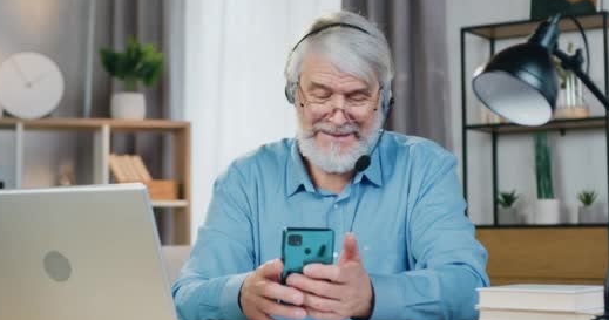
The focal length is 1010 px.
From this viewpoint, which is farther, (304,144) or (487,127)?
(487,127)

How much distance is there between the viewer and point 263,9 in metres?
4.77

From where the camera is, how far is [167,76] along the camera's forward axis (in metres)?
5.05

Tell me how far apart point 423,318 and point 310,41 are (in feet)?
2.39

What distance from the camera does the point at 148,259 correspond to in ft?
4.88

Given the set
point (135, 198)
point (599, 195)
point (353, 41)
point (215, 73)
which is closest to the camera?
point (135, 198)

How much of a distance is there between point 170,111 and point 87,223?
3.50 m

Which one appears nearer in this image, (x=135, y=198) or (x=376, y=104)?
(x=135, y=198)

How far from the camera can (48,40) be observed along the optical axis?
511cm

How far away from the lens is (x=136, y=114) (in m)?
4.73

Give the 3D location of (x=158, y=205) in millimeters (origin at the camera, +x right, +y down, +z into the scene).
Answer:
(-661, 208, 4589)

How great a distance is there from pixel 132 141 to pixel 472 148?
5.62ft

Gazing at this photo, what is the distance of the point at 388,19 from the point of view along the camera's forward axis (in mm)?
4330

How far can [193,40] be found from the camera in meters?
5.00

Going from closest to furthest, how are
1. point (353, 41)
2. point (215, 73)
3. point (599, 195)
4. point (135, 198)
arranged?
1. point (135, 198)
2. point (353, 41)
3. point (599, 195)
4. point (215, 73)

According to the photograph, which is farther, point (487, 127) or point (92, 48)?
point (92, 48)

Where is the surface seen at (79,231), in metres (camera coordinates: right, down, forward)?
(-0.34, 0.11, 1.52)

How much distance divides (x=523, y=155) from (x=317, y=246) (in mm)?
2761

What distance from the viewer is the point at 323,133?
2.26 m

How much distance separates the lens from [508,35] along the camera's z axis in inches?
168

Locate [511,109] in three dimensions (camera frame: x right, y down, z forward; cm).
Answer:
(33, -8, 161)

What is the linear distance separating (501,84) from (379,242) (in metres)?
0.71

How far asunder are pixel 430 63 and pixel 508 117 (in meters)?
2.61
